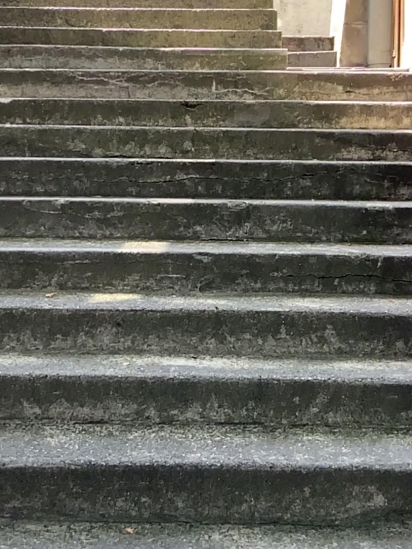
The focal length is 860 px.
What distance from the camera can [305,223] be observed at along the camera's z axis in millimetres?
3566

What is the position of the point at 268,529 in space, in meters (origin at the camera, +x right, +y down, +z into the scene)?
(0.16, 0.65, 2.29)

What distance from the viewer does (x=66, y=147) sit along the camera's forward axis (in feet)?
13.4

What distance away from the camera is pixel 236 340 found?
2881 mm

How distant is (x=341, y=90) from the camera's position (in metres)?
4.57

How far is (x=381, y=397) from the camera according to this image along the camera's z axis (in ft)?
8.93

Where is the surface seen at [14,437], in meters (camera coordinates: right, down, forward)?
(-0.54, 0.46, 2.43)

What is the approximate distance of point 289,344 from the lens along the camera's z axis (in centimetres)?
287

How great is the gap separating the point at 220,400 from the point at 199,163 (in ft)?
5.28

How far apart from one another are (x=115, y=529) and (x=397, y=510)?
2.47 feet

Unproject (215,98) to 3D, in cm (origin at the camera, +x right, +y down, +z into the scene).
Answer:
(6, -93, 449)

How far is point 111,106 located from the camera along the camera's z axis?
4416 millimetres

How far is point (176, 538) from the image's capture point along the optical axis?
2238mm

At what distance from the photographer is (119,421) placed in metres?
2.54

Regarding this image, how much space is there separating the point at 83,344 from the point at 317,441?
817 mm
